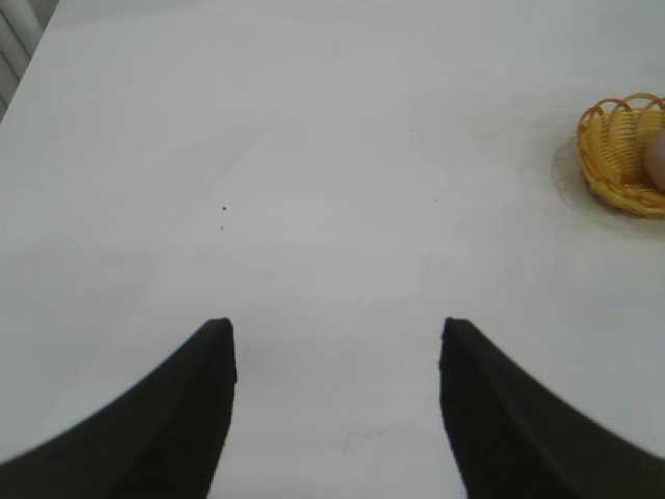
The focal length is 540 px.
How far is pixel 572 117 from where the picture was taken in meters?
0.460

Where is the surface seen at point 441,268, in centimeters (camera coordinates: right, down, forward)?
(6.9, 2.3, 36.6)

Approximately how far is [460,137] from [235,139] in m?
0.182

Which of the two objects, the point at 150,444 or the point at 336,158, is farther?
the point at 336,158

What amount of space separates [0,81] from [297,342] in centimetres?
36.6

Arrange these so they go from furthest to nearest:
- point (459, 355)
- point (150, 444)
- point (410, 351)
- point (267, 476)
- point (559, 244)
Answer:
point (559, 244)
point (410, 351)
point (267, 476)
point (459, 355)
point (150, 444)

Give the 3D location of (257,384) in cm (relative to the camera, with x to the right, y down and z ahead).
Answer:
(-4.8, 8.7, 31.4)

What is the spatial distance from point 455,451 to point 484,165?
1.111 ft

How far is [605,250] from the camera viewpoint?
15.06 inches

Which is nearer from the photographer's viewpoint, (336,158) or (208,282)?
(208,282)

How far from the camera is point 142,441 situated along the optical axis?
0.241 feet

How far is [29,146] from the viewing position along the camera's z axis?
409 millimetres

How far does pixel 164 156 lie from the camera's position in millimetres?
410

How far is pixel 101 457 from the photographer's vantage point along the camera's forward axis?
0.227 ft

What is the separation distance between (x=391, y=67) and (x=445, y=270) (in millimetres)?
215

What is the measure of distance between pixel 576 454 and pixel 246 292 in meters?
0.291

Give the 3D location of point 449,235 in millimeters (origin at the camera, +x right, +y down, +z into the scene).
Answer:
(79, 0, 382)

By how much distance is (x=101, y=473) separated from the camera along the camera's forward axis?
0.065m

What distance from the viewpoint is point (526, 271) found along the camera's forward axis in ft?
1.207

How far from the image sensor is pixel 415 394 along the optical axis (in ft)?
1.034

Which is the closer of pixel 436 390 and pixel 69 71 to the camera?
pixel 436 390

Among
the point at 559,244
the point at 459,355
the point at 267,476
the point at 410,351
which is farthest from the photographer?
the point at 559,244

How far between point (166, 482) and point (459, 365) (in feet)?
0.190
